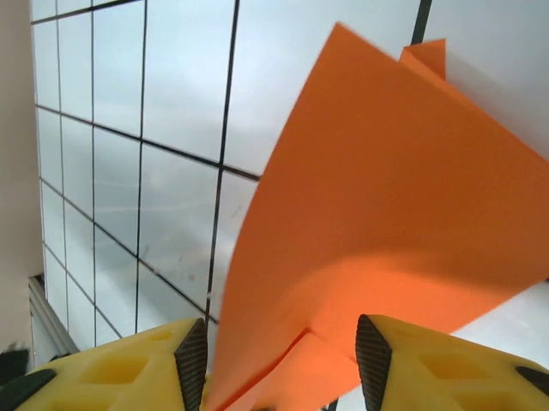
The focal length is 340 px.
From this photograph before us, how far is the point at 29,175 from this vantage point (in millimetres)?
554

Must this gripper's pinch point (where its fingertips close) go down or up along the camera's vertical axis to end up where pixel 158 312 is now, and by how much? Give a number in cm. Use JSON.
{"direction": "down", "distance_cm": 5.0}

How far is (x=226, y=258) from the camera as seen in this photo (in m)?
0.20

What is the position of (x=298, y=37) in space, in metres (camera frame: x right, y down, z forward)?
(0.011, -0.077, 0.150)

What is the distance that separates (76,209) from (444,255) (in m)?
0.39

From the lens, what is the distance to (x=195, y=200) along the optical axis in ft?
0.72

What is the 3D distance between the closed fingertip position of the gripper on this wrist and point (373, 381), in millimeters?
26

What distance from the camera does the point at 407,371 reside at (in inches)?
2.46

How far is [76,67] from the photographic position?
1.110 ft

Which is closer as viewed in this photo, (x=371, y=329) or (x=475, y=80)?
(x=371, y=329)

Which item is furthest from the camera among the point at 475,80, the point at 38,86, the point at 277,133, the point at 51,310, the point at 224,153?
the point at 51,310

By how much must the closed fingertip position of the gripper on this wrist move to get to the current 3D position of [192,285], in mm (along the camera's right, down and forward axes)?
(-58, 18, 141)

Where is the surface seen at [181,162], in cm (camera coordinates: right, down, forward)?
(-6.2, -3.1, 22.6)

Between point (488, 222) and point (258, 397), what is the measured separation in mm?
132

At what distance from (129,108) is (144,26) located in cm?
6.2

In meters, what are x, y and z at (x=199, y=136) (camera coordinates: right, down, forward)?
(-0.046, -0.045, 0.209)

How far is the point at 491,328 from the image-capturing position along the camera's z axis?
111 mm

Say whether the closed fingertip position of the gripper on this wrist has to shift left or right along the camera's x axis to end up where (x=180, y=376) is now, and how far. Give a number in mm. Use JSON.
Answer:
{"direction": "left", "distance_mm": 23}

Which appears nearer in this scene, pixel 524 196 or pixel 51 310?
pixel 524 196

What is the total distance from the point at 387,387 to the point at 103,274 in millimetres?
345

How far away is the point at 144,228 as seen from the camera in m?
0.27

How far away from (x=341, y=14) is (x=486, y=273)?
0.363ft

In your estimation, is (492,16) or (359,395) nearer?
(492,16)

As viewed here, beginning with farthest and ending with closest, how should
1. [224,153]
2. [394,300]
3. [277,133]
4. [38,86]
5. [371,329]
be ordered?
1. [38,86]
2. [224,153]
3. [277,133]
4. [394,300]
5. [371,329]

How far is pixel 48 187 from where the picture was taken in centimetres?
46.1

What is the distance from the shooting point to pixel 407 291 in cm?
12.5

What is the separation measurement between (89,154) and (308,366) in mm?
302
